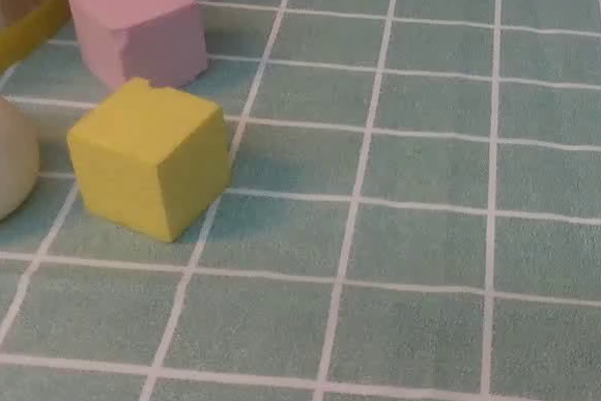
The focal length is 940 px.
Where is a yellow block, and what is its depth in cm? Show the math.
Location: (149, 146)
Edges: (73, 126), (226, 187)
Apparent size = √((226 - 73)² + (187 - 126)²) = 165 px
Real size ≈ 5.4 cm
Distance from the camera = focal length × real size / apparent size = 940 × 5.4 / 165 = 30.8 cm
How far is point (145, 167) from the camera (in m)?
0.288
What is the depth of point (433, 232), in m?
0.320
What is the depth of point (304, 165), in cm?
34.1
